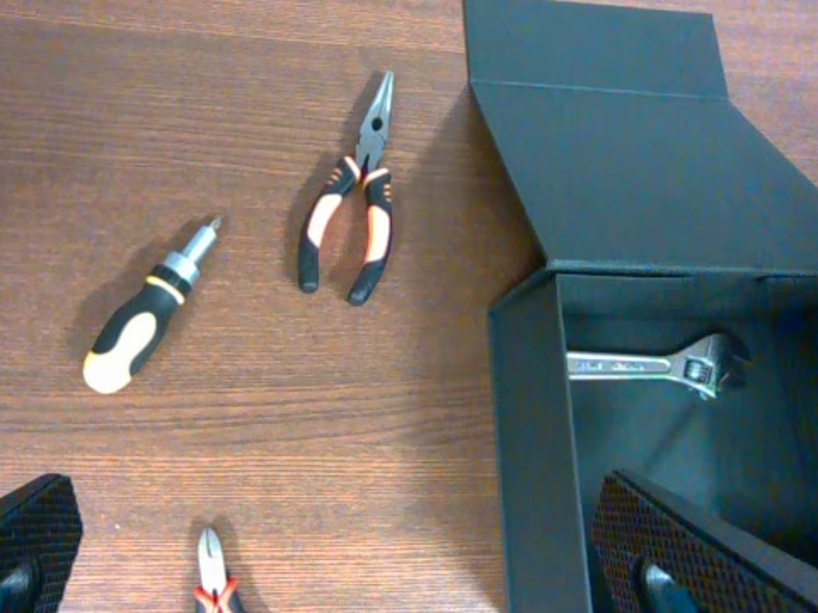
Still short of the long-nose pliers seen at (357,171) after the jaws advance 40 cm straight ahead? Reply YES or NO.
NO.
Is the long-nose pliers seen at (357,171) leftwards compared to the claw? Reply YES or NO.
NO.
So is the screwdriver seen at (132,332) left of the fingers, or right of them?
Left, that's it.
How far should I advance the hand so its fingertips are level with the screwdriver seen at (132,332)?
18.5 cm.
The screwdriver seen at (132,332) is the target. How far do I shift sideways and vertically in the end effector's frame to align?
It's 10.9 cm left and 6.8 cm down in the gripper's frame.
